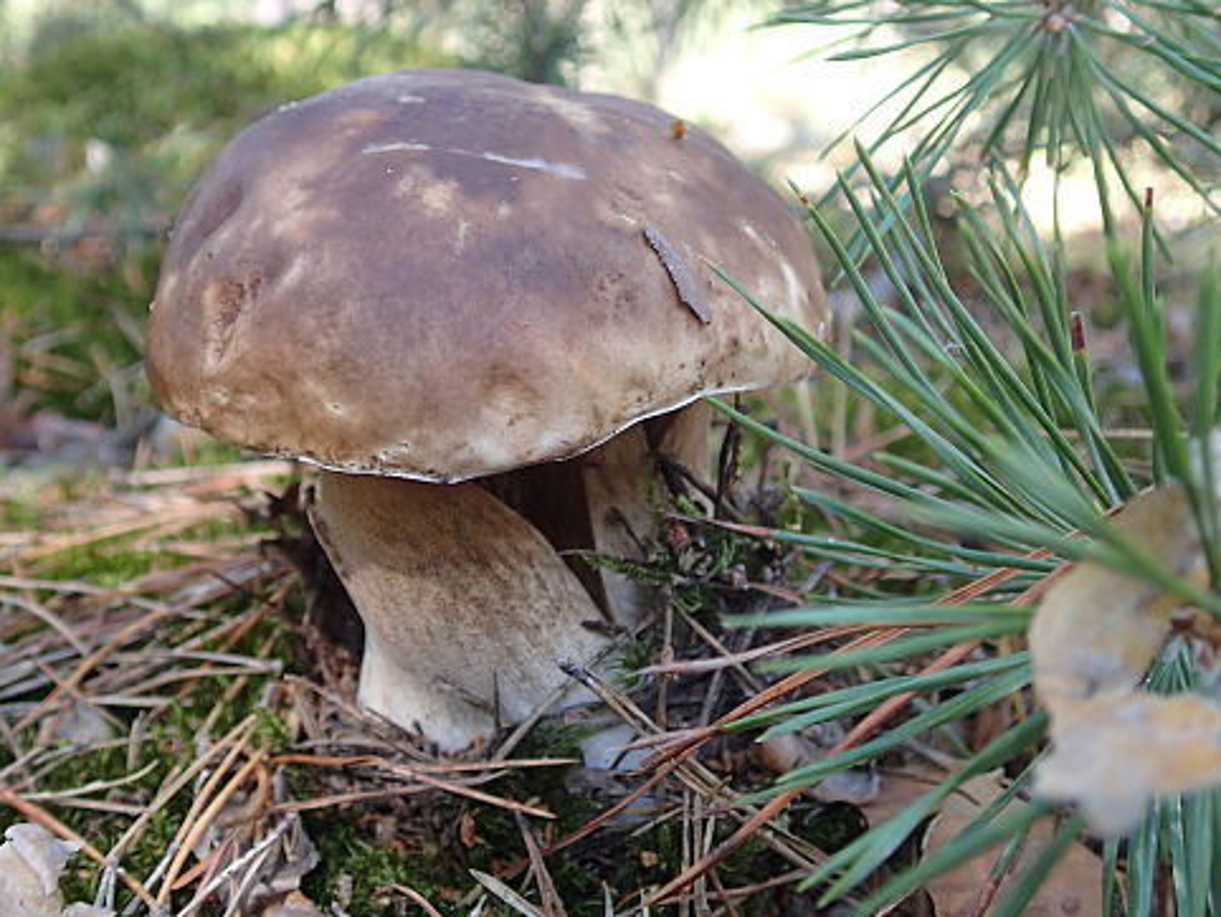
Distance (point (502, 682), the white mushroom stem at (454, 604)) (cm) = 1.8
front-most of point (715, 257), point (502, 682) = point (715, 257)
point (279, 317) ↔ point (715, 257) distance (cm) = 7.0
the white mushroom stem at (454, 604) or point (279, 317) in front = point (279, 317)
point (568, 751) camera range (cm) = 23.6
